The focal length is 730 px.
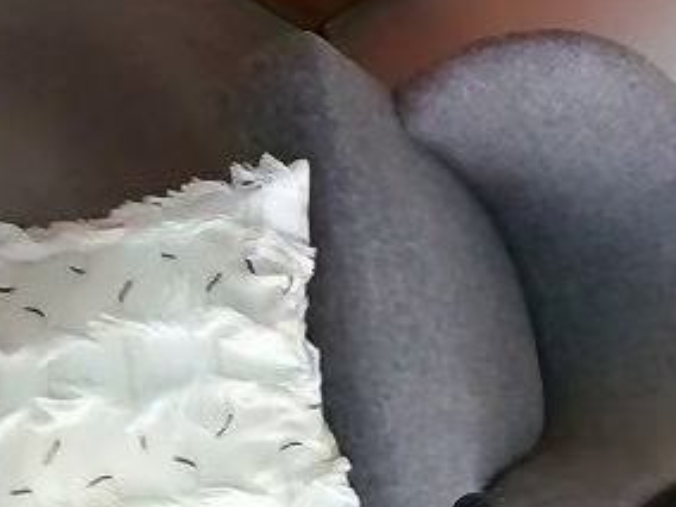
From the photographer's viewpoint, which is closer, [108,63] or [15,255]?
[15,255]

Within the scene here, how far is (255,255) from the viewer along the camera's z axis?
733mm

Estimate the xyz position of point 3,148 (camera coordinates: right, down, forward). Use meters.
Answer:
(-0.405, -0.120, 0.977)

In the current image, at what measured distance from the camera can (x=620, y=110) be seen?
1.072 metres

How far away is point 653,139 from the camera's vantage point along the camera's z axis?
3.641 feet

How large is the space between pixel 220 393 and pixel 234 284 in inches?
4.20

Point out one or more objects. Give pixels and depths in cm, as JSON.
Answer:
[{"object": "cushion", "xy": [129, 384], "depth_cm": 67.5}]

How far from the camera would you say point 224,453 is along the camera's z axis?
657 mm

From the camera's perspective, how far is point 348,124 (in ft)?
2.841

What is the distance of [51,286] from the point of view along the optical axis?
0.742 meters

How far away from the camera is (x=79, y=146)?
1.084 m

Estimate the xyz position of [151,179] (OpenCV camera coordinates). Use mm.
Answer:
(-278, -104, 1170)

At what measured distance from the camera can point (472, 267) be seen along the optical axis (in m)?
1.026

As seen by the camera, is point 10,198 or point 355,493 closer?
point 355,493

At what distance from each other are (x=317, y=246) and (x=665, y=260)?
25.70 inches

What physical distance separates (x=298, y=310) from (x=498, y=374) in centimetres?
37.6

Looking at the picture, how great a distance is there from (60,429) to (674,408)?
831 millimetres
